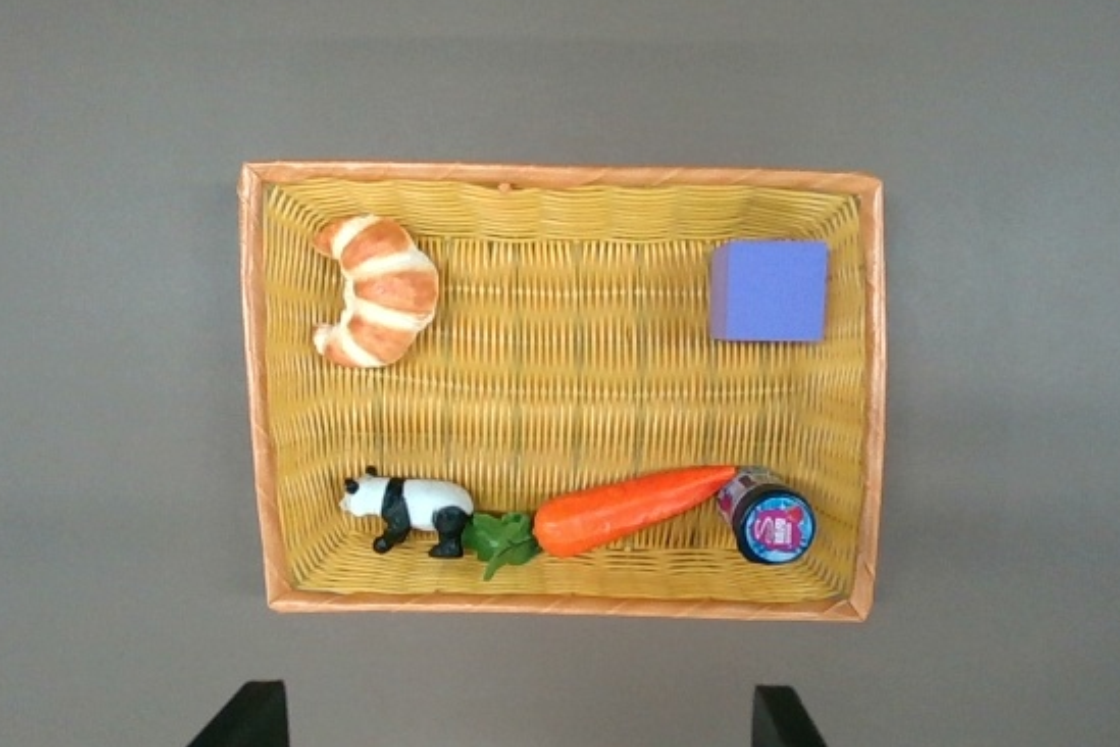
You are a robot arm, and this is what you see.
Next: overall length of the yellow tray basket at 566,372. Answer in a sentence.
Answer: I'd say 395 mm.
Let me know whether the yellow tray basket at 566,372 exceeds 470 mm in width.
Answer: Nope.
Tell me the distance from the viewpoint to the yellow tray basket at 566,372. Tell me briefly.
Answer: Approximately 551 mm.
